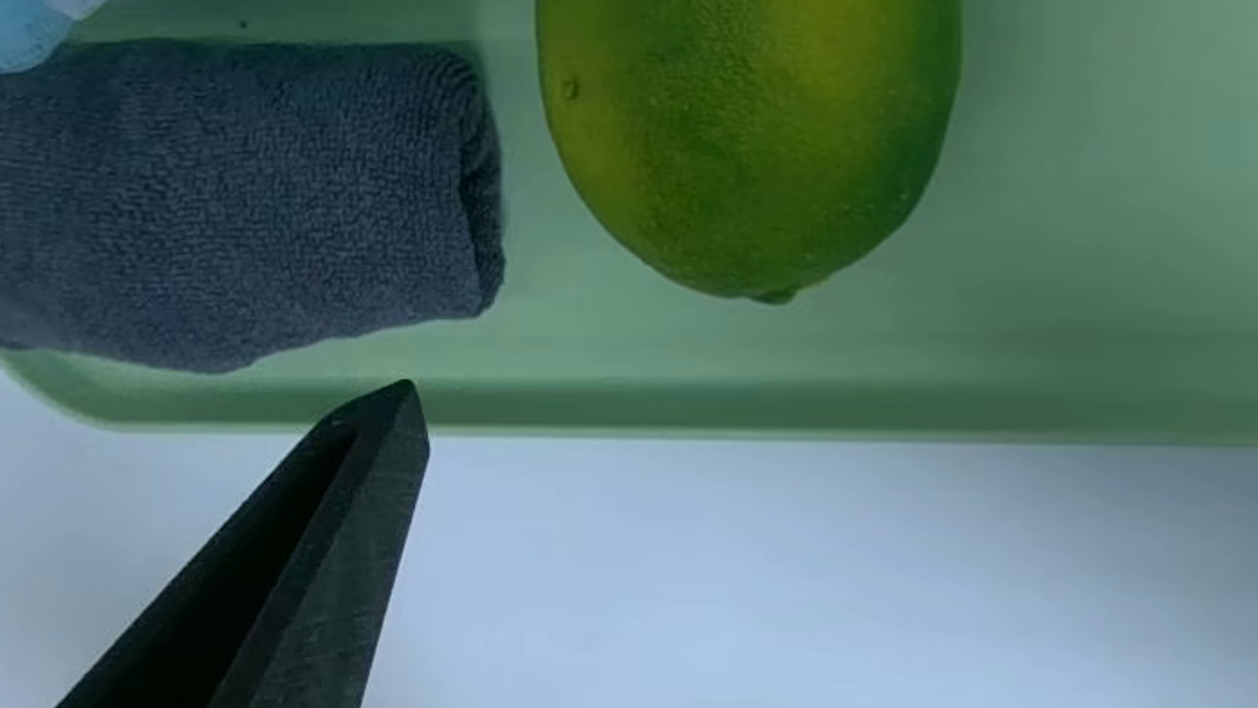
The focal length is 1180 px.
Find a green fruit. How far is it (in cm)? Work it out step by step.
Position in the image: (749, 46)
Edges: (538, 62), (961, 62)
Apparent size = 961 - 538 = 423 px
True size ≈ 6.2 cm
Depth = focal length · true size / apparent size = 1180 · 6.2 / 423 = 17.3 cm
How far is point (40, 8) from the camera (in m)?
0.164
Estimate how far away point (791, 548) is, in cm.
27.0
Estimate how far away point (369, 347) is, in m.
0.267
